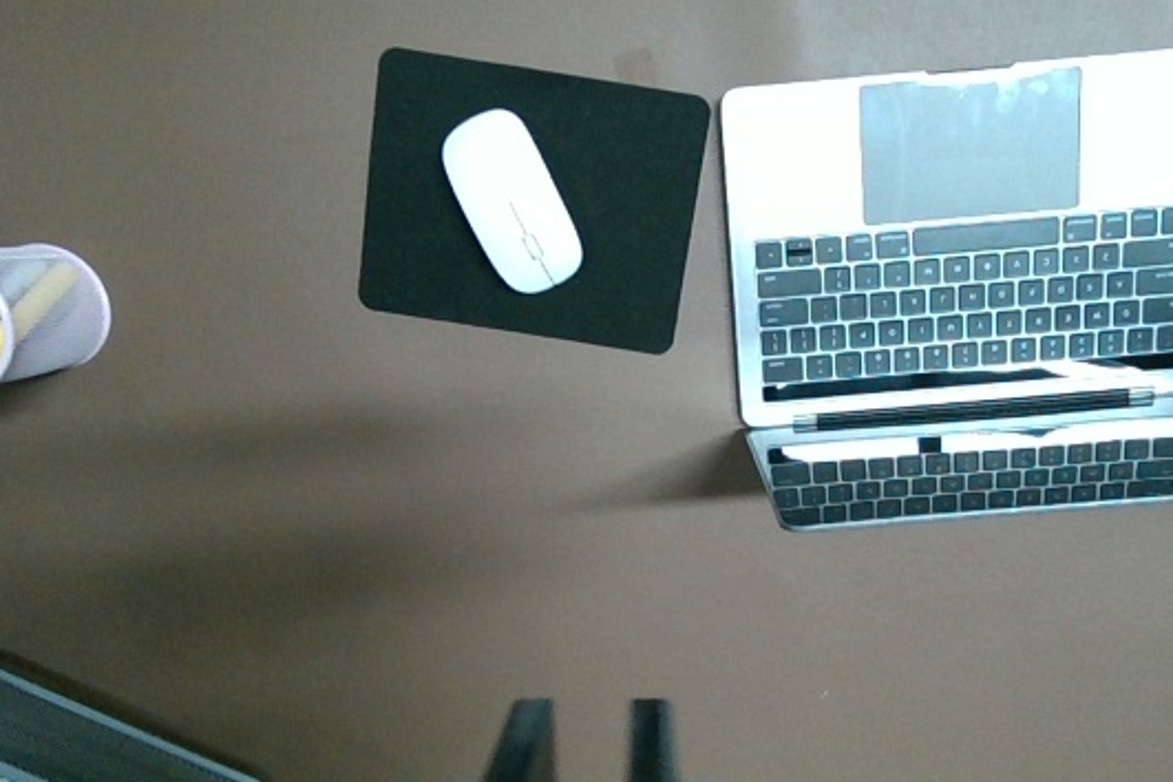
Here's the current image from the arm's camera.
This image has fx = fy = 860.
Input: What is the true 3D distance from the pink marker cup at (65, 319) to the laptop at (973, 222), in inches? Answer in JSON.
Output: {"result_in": 22.3}
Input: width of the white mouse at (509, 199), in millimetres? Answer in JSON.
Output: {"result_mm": 57}
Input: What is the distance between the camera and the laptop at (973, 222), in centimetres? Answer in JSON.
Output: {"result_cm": 53.5}
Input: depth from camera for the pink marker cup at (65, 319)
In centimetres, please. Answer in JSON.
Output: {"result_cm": 52.4}
